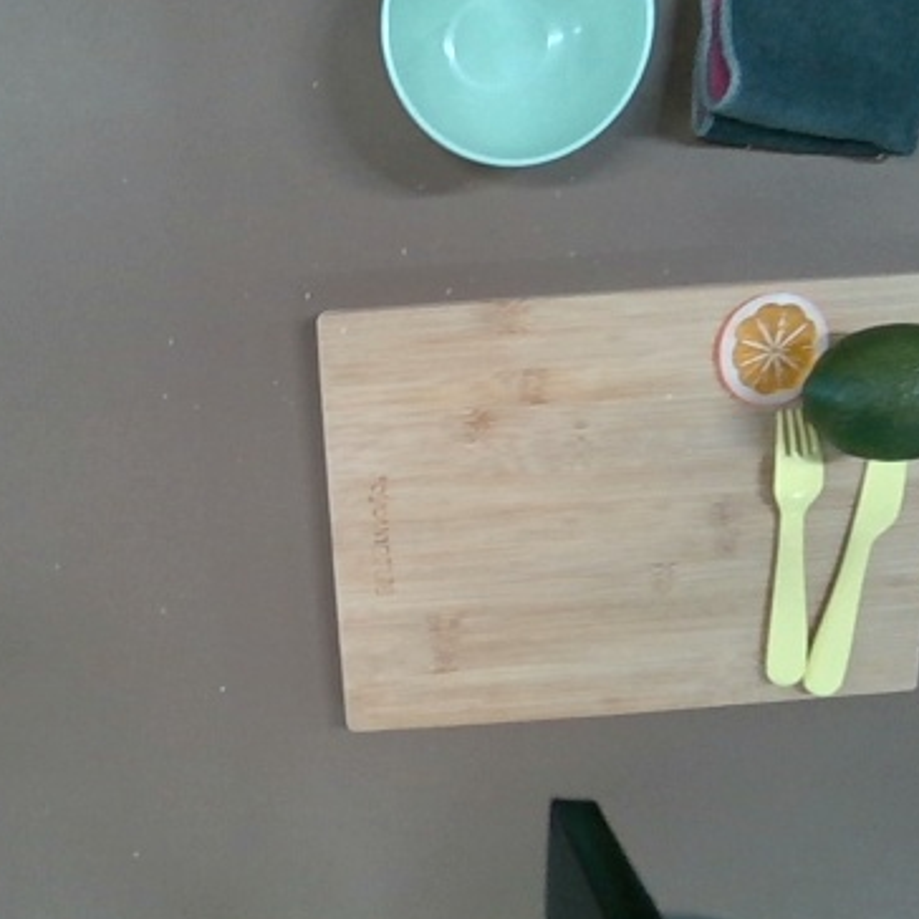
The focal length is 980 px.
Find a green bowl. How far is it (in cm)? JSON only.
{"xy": [516, 31], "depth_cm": 46.3}
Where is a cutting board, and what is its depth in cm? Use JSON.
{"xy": [556, 513], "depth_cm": 52.5}
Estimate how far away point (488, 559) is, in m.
0.531
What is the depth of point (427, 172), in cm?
49.3
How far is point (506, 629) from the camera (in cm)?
54.2
